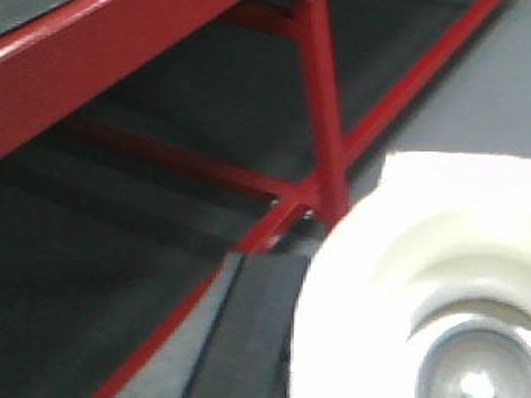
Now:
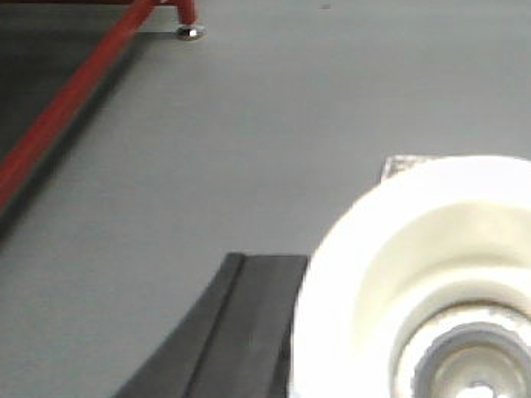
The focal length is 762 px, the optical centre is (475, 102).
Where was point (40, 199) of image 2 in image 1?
[429, 96]
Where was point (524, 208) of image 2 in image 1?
moved
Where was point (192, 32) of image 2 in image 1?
out of view
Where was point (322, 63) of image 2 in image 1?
out of view
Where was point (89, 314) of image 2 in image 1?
hidden
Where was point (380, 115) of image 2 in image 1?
out of view
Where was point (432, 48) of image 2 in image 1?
out of view
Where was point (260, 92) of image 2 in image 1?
out of view
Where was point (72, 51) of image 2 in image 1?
out of view
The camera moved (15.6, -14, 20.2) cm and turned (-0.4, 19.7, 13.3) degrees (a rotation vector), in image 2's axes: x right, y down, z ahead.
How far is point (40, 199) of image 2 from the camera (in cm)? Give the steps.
Same point in image 1: (429, 96)
Lens distortion: too large to triangulate
Depth ≈ 175.8 cm
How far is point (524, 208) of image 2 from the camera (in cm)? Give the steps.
Same point in image 1: it moved, so can't triangulate
Depth ≈ 11.0 cm
